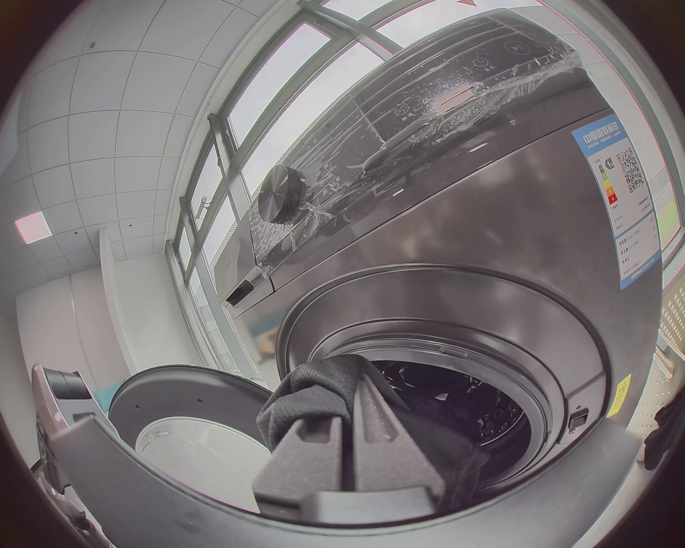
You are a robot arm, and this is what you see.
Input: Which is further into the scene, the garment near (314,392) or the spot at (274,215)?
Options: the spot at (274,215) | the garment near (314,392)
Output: the spot at (274,215)
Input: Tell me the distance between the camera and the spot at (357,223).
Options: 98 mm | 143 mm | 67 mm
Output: 143 mm
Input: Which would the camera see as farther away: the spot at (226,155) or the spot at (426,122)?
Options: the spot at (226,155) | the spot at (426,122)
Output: the spot at (226,155)
